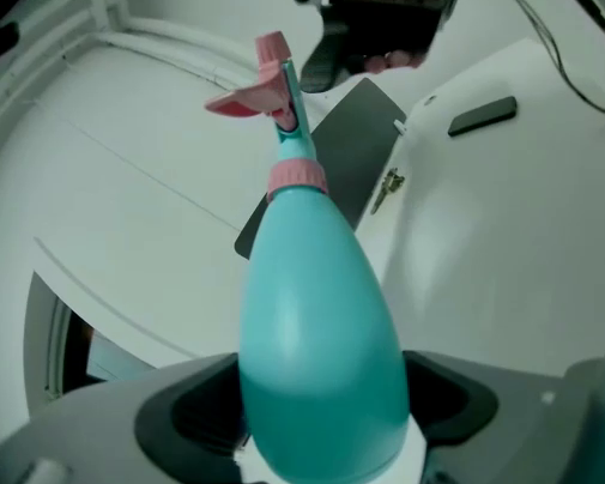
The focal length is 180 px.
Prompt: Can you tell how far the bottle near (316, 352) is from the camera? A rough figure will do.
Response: 0.05 m

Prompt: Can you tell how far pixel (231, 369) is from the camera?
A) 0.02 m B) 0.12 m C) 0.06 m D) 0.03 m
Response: C) 0.06 m

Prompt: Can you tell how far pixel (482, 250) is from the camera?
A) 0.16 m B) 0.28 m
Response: A) 0.16 m

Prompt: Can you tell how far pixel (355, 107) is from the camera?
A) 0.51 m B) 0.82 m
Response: A) 0.51 m

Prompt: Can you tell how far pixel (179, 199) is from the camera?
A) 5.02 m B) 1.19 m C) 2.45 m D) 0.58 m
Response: D) 0.58 m

